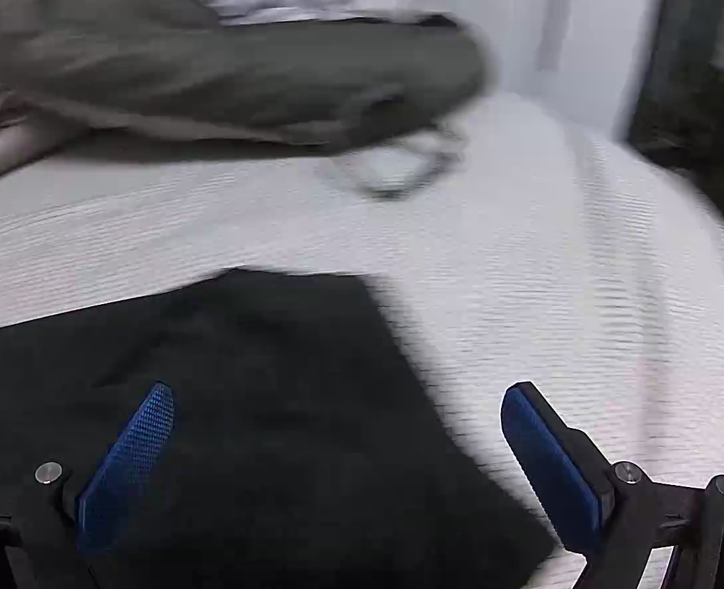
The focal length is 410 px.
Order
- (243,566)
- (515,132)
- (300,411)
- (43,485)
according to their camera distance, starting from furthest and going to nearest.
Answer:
(515,132) → (300,411) → (243,566) → (43,485)

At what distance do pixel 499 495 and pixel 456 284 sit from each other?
6.82 inches

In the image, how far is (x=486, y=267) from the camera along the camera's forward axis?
1.115ft

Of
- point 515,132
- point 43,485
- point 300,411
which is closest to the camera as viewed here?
point 43,485

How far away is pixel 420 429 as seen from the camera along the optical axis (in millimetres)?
228

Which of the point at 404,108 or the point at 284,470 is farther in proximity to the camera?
the point at 404,108

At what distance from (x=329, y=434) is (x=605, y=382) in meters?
0.197

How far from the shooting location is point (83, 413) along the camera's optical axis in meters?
0.207

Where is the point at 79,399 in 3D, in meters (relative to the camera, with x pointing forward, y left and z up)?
(0.214, 0.182, -0.072)

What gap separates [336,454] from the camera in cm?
20.9

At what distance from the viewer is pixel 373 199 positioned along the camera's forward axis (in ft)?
1.337

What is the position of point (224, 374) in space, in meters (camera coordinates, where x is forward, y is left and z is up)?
(0.239, 0.084, -0.050)

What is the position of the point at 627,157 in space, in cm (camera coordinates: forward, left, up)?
(51.5, -42.3, 20.4)

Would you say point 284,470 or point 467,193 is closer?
point 284,470

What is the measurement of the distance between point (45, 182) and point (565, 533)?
62.8 cm

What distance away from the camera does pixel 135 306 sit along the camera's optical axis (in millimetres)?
273

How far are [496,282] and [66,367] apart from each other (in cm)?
33.9

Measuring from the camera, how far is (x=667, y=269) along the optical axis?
0.333 m

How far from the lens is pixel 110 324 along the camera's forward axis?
0.848 feet

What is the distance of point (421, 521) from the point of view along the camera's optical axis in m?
0.183

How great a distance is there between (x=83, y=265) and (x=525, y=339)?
0.388 meters

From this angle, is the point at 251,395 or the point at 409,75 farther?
the point at 409,75

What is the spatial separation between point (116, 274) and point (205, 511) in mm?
236
